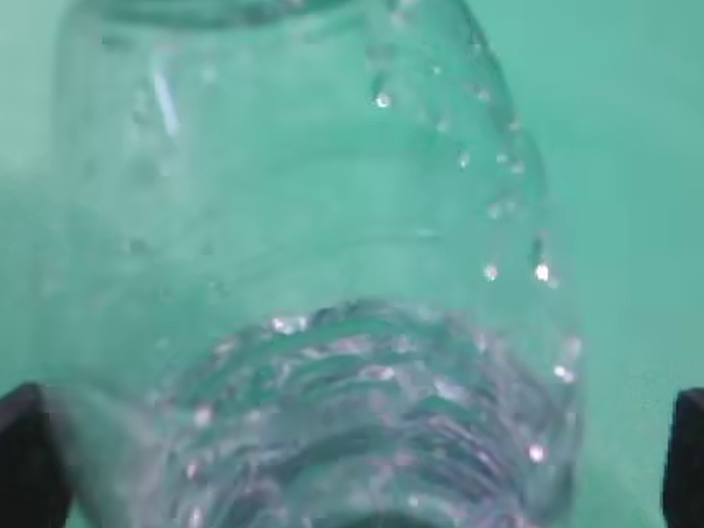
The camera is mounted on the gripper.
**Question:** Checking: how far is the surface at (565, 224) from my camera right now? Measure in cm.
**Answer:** 26.0

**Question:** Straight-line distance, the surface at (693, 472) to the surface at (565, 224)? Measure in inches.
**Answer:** 6.2

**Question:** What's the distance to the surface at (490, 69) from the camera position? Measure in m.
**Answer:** 0.343

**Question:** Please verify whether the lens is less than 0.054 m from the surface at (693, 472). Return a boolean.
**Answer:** false

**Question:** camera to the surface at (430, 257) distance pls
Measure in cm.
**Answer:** 25.8

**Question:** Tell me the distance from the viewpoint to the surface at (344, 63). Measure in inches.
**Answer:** 14.1

